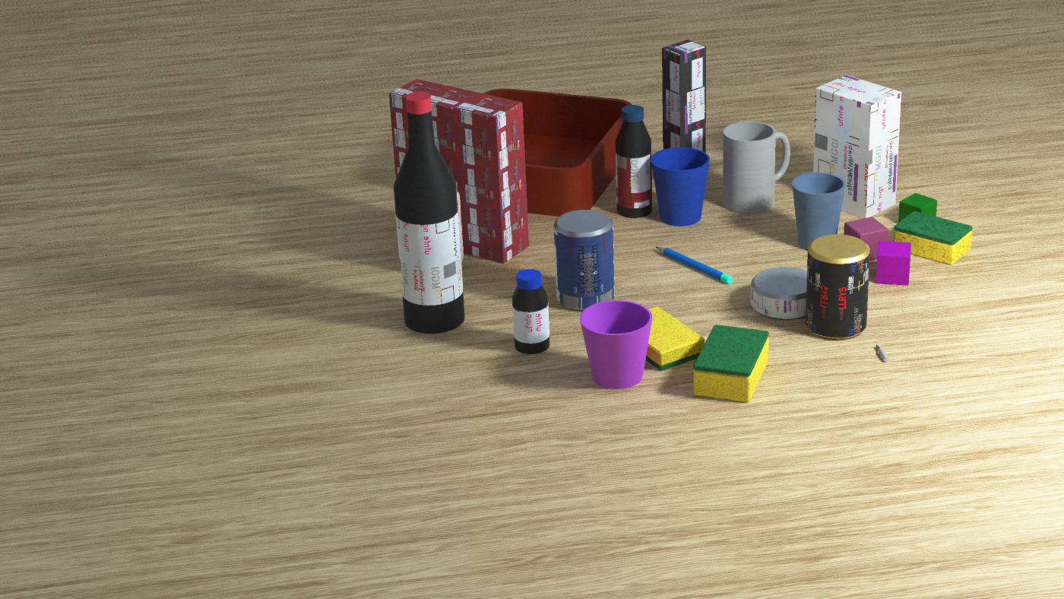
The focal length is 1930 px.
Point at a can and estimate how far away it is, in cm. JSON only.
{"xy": [837, 286], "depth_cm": 230.2}
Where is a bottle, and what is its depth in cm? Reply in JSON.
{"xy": [428, 228], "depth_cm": 232.8}
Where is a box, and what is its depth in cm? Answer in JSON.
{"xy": [476, 163], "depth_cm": 251.0}
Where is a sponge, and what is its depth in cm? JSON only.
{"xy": [671, 341], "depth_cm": 230.1}
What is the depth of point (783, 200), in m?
2.696
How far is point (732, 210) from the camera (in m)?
2.669
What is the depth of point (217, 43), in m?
3.350
